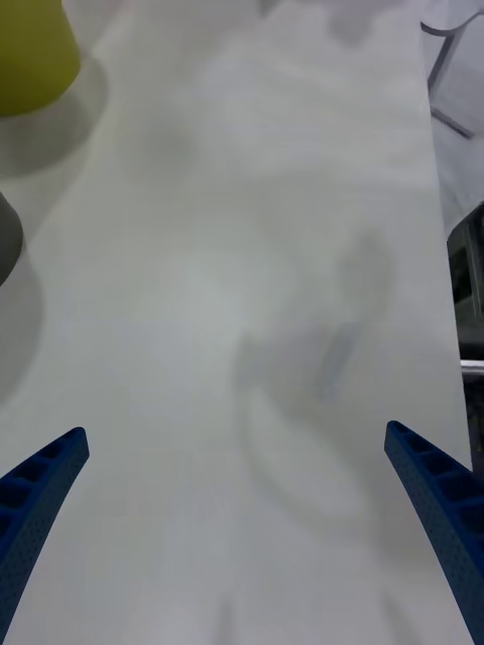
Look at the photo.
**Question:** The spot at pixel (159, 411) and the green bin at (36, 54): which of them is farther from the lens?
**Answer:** green bin at (36, 54)

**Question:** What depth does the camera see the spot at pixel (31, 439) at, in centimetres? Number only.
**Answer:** 34.9

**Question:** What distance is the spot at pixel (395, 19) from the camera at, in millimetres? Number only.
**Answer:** 491

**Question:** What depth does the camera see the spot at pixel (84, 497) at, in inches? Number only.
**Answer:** 13.0

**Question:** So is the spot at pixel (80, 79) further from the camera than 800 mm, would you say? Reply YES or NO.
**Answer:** NO

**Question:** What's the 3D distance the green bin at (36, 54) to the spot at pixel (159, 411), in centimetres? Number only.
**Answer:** 41.6

